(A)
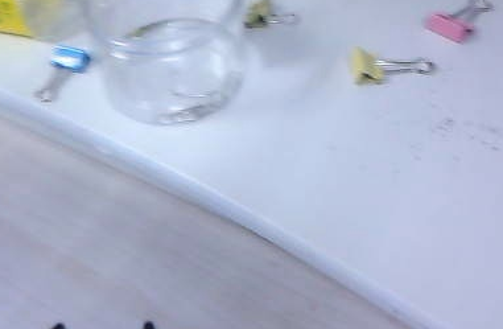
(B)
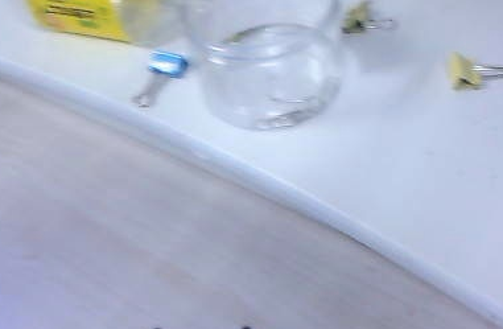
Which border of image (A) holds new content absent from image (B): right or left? Right.
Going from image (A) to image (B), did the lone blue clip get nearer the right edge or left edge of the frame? Right edge.
